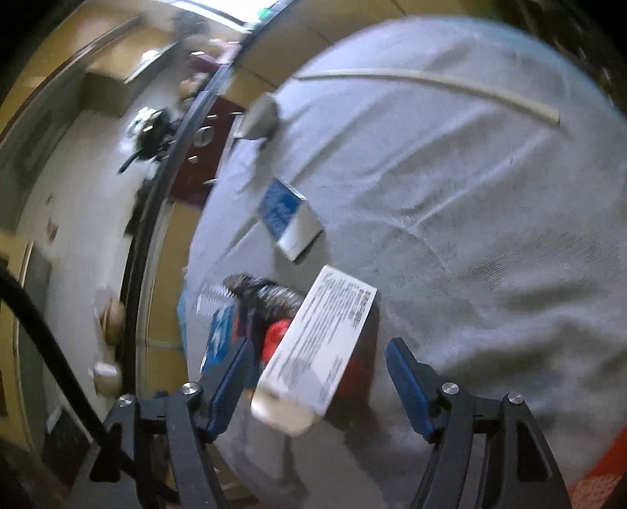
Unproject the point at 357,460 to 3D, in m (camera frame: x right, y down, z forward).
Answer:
(0.034, 0.158, 0.160)

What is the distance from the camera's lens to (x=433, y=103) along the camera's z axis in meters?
0.18

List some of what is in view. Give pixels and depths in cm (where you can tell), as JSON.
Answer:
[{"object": "long white box", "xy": [318, 352], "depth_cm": 14.9}, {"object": "red mesh basket", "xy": [600, 486]}]

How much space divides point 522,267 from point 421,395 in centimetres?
11.1

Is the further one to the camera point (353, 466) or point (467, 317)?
point (353, 466)

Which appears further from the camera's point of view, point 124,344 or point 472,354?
point 124,344

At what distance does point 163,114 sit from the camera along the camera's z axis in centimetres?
75.9

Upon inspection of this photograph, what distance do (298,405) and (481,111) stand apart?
0.28 meters

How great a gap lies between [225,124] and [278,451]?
1.04 m

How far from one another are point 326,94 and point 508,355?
425mm

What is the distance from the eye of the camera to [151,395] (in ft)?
1.50

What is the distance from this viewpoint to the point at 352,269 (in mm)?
213

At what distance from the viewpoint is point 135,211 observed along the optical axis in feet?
2.39

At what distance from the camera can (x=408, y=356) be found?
98mm

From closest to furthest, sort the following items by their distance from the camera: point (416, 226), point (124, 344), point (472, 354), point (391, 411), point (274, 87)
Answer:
point (472, 354), point (391, 411), point (416, 226), point (124, 344), point (274, 87)

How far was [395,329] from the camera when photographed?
17.2 cm

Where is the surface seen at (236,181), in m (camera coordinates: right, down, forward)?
(-0.185, -0.215, 0.496)

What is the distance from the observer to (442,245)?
0.517ft
